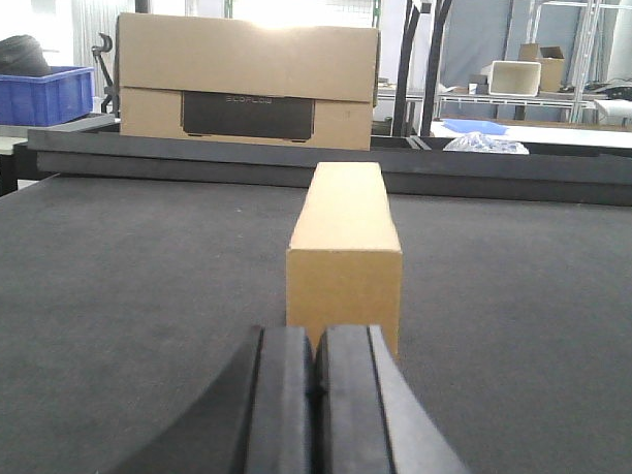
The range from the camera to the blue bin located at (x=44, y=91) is 1.44 m.
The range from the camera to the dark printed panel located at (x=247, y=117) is 0.91 m.
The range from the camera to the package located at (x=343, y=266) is 0.24 m.
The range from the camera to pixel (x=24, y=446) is 0.31 m.
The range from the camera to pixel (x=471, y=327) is 0.49 m.
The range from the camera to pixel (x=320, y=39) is 0.88 m.
